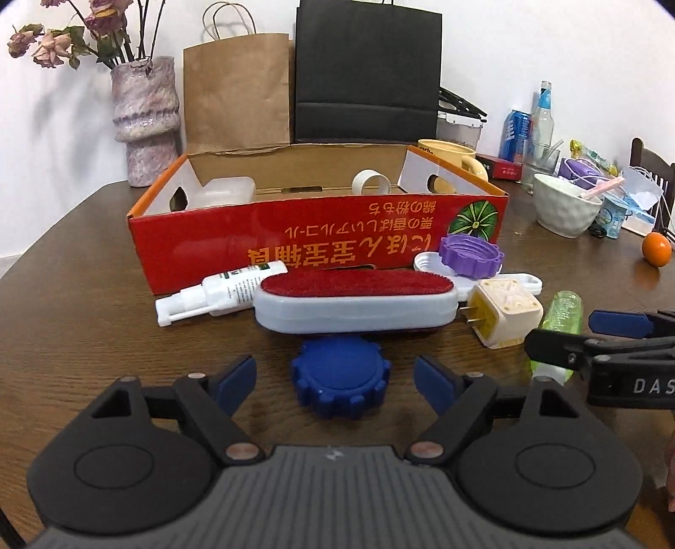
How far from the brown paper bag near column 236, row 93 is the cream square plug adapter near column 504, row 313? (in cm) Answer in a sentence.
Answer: A straight line from the cream square plug adapter near column 504, row 313 to the brown paper bag near column 236, row 93 would be 53.5 cm long.
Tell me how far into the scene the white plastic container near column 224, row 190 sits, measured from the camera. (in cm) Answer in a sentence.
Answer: Relative to the camera, the white plastic container near column 224, row 190 sits at a depth of 31.3 cm.
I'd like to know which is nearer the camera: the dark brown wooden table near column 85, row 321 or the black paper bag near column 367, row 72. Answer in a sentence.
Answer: Of the black paper bag near column 367, row 72 and the dark brown wooden table near column 85, row 321, the one nearer the lens is the dark brown wooden table.
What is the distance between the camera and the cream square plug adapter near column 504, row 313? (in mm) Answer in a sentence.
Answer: The cream square plug adapter near column 504, row 313 is at a depth of 180 mm.
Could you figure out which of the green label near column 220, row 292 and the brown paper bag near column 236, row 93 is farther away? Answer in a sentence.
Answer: Comparing the brown paper bag near column 236, row 93 and the green label near column 220, row 292, the more distant object is the brown paper bag.
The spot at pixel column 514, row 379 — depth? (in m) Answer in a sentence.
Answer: The camera sees the spot at pixel column 514, row 379 at a depth of 0.174 m.
